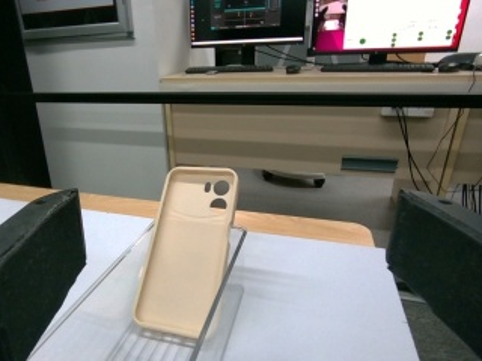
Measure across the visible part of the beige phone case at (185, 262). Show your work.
True size ≈ 16.7 cm
Edges: (167, 331), (210, 168)
Apparent size = √((210 - 167)² + (331 - 168)²) = 169 px
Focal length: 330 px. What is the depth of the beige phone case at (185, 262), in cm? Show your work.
Depth = focal length · true size / apparent size = 330 · 16.7 / 169 = 32.6 cm
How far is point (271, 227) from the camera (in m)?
0.50
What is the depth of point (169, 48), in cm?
155.2
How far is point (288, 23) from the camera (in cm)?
159.4
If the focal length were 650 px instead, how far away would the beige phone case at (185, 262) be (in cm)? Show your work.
Depth = focal length · true size / apparent size = 650 · 16.7 / 169 = 64.2 cm
